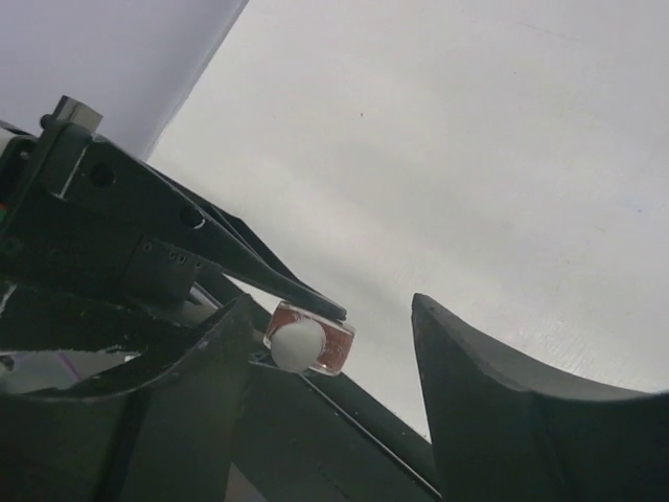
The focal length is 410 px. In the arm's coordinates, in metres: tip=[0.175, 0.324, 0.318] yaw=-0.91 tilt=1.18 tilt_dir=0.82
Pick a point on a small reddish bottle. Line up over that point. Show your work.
Small reddish bottle: pixel (340, 335)
Where the gripper would land: (443, 343)
Offset right in the image ≈ -0.007 m
Offset up in the image ≈ -0.009 m
Image right, in the arm's axes = (cos(yaw), sin(yaw)) = (cos(-0.91), sin(-0.91)) = (0.614, -0.790)
Image up, in the arm's axes = (-sin(yaw), cos(yaw)) = (0.790, 0.614)
Move = offset right * image right + offset up * image up = -0.007 * (0.614, -0.790) + (-0.009) * (0.790, 0.614) = (-0.011, 0.000) m
Target = tip + move = (0.175, 0.324) + (-0.011, 0.000) = (0.164, 0.324) m
Distance to move = sqrt((-0.011)^2 + 0.000^2) = 0.011 m
Already lined up (within 0.02 m)? 0.011 < 0.02, so yes
